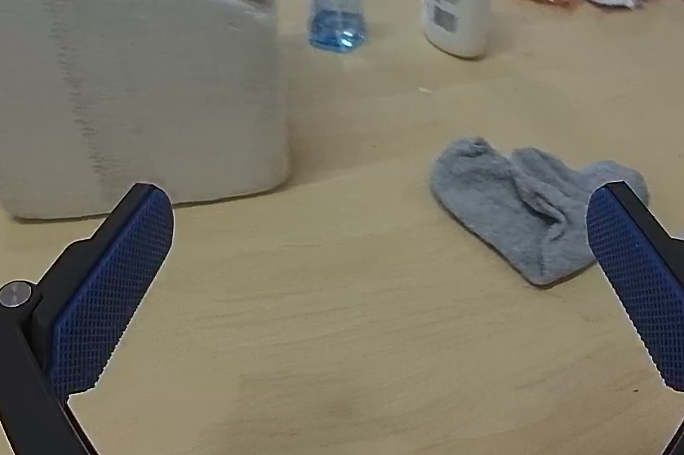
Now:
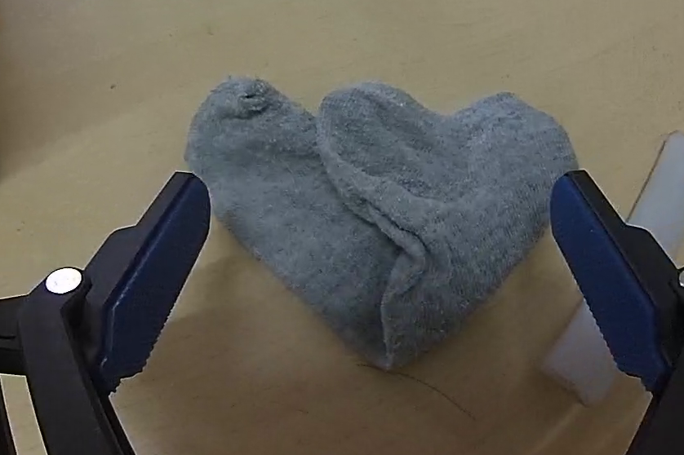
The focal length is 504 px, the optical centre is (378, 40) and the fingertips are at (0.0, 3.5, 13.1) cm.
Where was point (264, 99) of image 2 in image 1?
[485, 146]
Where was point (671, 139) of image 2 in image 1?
out of view
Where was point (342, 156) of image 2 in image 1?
[525, 173]
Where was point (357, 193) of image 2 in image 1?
[533, 189]
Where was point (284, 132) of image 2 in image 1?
[493, 164]
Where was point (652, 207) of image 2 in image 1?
out of view
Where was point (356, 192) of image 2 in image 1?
[533, 189]
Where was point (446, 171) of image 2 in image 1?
[577, 191]
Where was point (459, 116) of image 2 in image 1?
[583, 170]
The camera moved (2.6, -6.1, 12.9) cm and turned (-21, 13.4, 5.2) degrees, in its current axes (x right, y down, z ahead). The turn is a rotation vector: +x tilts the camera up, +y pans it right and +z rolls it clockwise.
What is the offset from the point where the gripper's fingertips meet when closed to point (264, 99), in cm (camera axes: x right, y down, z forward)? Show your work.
Match in image 1: (485, 146)
Lens distortion: small
With the camera's turn undone = (485, 146) rotated by (21, -13.4, -5.2) degrees = (365, -46)
Disparity in y = -46 - 99 = -145 px
Pixels from centre = -46 - 40 = -86 px
Depth = (focal length * move down - pixels from centre * move ahead) / disparity = (504 * (-6.1) - (-86) * 12.9) / (-145) = (-3074.4 - (-1109.4)) / (-145) = -1965 / (-145) = 13.6 cm
Right of the camera = (x - centre x) * depth / focal length = (264 - 378) * 13.6 / 504 = -3.1 cm
Down from the camera = (y - centre y) * depth / focal length = (99 - 40) * 13.6 / 504 = 1.6 cm
Offset = (right, down, depth) - fingertips = (-3.1, 1.6, 13.6) - (0.0, 3.5, 13.1) = (-3.1, -1.9, 0.5) cm
Is that point where the fingertips would close? maybe
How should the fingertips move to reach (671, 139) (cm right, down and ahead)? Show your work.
Match in image 1: out of view, so can't triangulate
Depth ≈ 16.8 cm
Right of the camera ≈ 11.3 cm
Down from the camera ≈ 3.8 cm
Offset = (right, down, depth) - fingertips = (11.3, 3.8, 16.8) - (0.0, 3.5, 13.1) = (11.3, 0.3, 3.7) cm
Is that point where the fingertips would close? no
